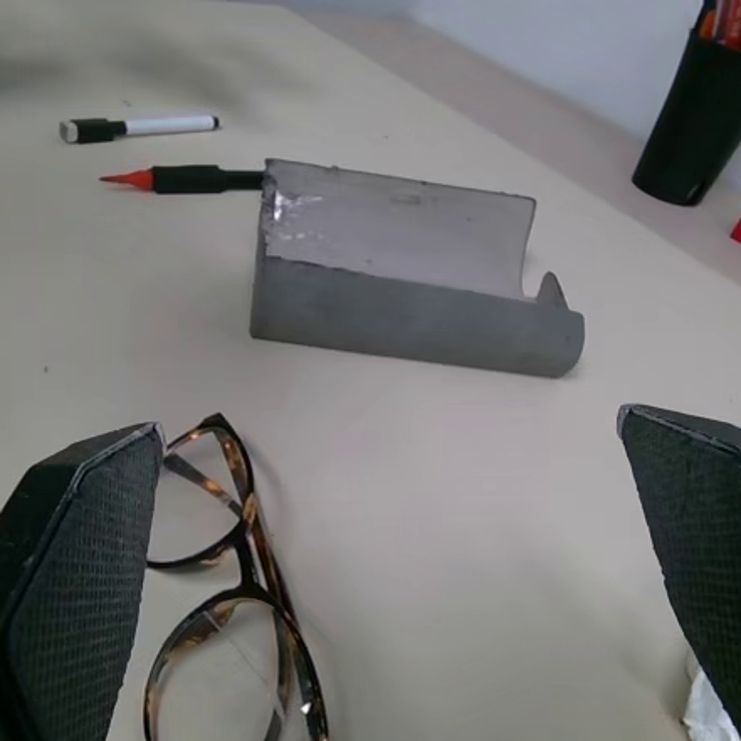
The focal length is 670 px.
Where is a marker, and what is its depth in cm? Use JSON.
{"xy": [89, 130], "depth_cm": 41.5}
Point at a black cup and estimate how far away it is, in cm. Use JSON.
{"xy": [694, 143], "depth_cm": 50.9}
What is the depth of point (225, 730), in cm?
17.5
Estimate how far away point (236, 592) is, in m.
0.203
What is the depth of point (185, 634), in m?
0.193
